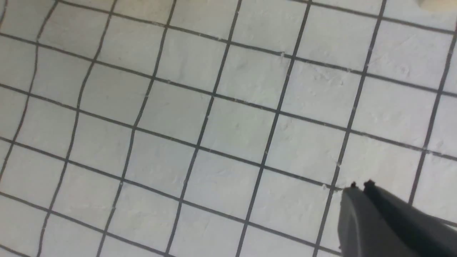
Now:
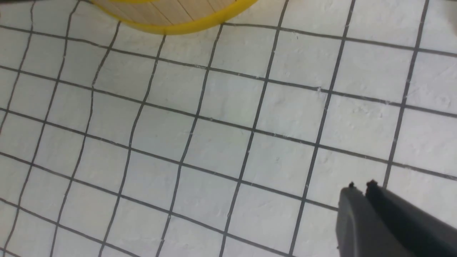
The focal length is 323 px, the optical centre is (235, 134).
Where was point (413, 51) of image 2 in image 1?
[377, 20]
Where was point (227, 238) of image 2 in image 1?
[183, 205]
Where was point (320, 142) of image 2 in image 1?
[281, 109]
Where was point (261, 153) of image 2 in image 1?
[220, 119]
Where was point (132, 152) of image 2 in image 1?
[80, 114]
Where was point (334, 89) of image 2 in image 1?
[297, 55]
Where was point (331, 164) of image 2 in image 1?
[291, 131]
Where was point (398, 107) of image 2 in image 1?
[359, 76]
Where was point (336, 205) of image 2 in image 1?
[295, 173]
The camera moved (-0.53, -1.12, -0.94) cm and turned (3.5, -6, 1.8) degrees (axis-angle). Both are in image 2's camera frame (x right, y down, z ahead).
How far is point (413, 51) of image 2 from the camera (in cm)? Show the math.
In image 1: (377, 20)
Lens distortion: small
Without the rotation = (377, 20) rotated by (-3.5, 6, -1.8) degrees = (412, 31)
Shift in y = 31 − 51 = -20 px
Pixels from centre = 31 − 134 = -103 px
Depth = (focal length × move down − pixels from centre × move ahead) ÷ shift = (323 × (-1.12) − (-103) × (-0.94)) ÷ (-20) = (-361.76 − 96.82) ÷ (-20) = -458.58 ÷ (-20) = 22.9 cm
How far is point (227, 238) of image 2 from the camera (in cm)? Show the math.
In image 1: (183, 205)
Lens distortion: small
Without the rotation = (183, 205) rotated by (-3.5, 6, -1.8) degrees = (219, 226)
Shift in y = 226 − 238 = -12 px
Pixels from centre = 226 − 134 = 92 px
Depth = (focal length × move down − pixels from centre × move ahead) ÷ shift = (323 × (-1.12) − 92 × (-0.94)) ÷ (-12) = (-361.76 − (-86.48)) ÷ (-12) = -275.28 ÷ (-12) = 22.9 cm
